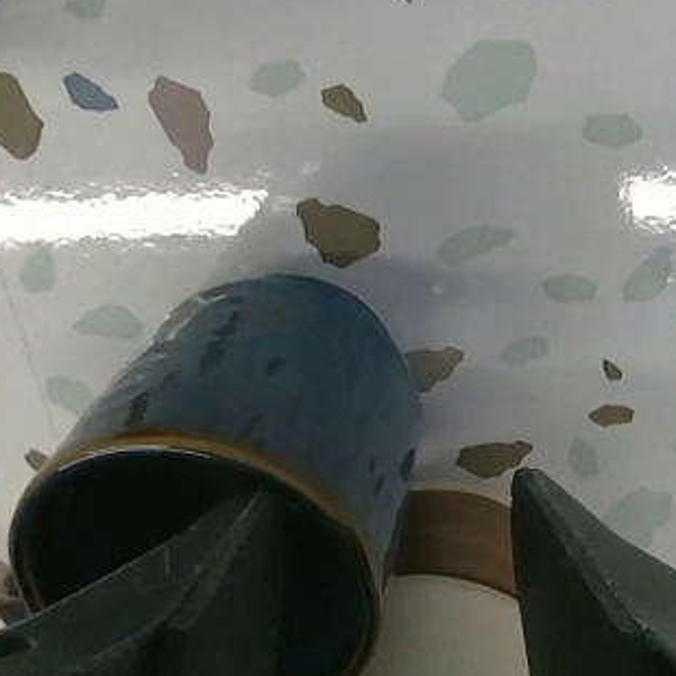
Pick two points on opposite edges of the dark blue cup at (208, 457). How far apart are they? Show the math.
True span ≈ 5.8 cm
Endpoints: (87, 408), (398, 534)
Apparent span = √((398 - 87)² + (534 - 408)²) = 336 px
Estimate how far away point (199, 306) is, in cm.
18.2
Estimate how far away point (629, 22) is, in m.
0.16
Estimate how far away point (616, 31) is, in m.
0.17
